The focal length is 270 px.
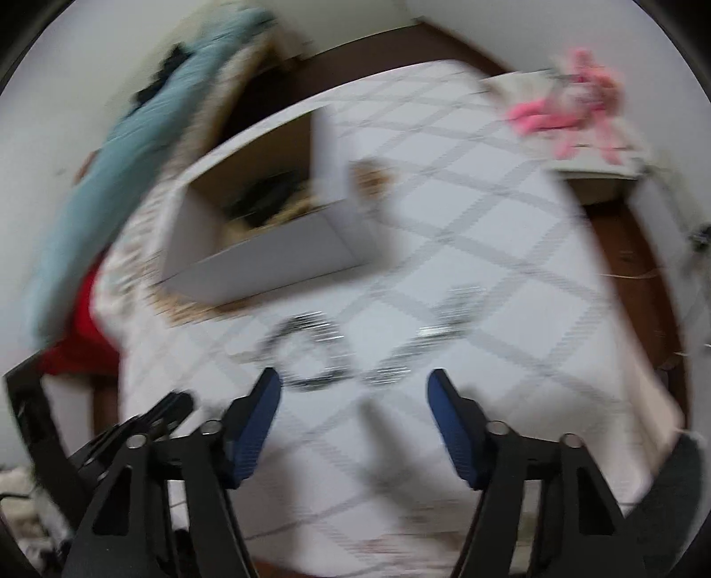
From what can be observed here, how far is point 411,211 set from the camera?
0.206m

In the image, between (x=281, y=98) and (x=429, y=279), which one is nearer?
(x=429, y=279)

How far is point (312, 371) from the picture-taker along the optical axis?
195 mm

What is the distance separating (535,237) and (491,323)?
0.243 ft

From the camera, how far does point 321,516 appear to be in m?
0.155

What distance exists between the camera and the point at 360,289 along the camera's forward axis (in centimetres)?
20.1

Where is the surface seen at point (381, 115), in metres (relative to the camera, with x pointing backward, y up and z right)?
(-0.260, 0.213, 0.033)

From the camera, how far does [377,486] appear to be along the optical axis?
0.152m

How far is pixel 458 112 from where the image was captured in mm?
224

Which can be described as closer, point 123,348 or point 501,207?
point 501,207

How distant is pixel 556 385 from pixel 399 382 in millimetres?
105

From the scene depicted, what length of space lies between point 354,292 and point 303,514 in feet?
0.583

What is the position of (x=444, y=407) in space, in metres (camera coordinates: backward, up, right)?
(-0.092, -0.039, 0.034)

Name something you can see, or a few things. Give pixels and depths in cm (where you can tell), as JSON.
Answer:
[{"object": "chain", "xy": [311, 351]}, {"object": "box", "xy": [262, 240], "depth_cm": 16.3}]

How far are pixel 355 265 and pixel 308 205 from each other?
8.1cm

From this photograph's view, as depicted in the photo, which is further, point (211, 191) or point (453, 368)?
point (211, 191)

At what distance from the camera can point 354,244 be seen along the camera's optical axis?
0.601ft

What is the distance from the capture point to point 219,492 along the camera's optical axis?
0.167 feet
